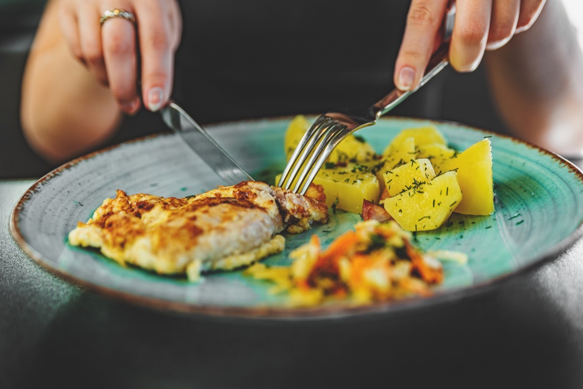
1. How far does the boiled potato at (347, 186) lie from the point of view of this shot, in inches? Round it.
Somewhere near 16 inches.
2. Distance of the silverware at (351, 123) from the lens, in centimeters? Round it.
Approximately 41 centimeters.
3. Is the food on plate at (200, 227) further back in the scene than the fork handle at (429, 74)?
No
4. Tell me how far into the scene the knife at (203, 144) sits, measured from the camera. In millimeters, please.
445 millimeters, roughly.
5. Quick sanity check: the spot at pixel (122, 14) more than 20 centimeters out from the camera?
Yes
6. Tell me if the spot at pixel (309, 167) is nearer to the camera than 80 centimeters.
Yes
